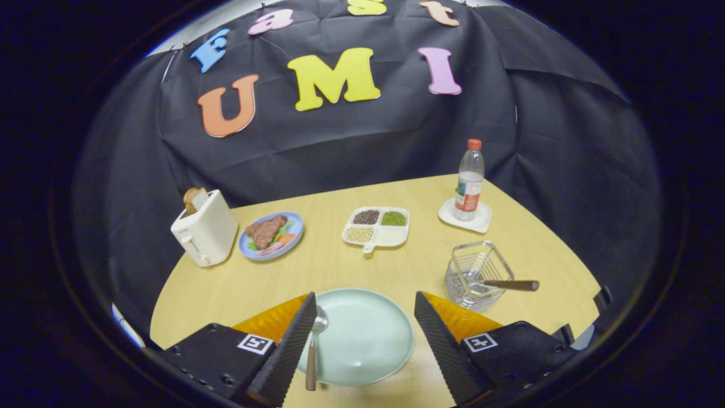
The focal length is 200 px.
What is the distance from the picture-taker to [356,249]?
0.44m

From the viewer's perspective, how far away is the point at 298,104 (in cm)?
68.4

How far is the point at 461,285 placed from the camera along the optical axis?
233mm

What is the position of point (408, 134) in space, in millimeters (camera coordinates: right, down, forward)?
(201, -352, 804)

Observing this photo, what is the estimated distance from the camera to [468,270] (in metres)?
0.31

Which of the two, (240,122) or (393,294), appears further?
(240,122)

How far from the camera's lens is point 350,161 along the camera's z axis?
0.84 m

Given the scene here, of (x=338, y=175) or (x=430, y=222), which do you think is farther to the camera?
(x=338, y=175)

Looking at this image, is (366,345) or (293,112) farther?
(293,112)

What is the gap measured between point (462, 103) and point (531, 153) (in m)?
0.45

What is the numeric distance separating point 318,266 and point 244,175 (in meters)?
0.67

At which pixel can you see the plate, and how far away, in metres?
(364, 341), 0.221 metres

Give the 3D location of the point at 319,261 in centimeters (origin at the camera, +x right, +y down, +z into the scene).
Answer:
(-9.7, 14.5, 41.3)

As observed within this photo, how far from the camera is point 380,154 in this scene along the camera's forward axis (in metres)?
0.84

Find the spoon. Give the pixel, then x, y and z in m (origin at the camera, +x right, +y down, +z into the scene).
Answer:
(313, 348), at (-0.076, 0.243, 0.206)

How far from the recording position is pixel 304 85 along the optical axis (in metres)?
0.64

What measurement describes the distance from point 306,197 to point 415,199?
0.39 m

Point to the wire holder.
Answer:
(477, 277)

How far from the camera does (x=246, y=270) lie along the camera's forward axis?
39.8 centimetres

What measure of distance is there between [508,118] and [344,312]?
114.4cm
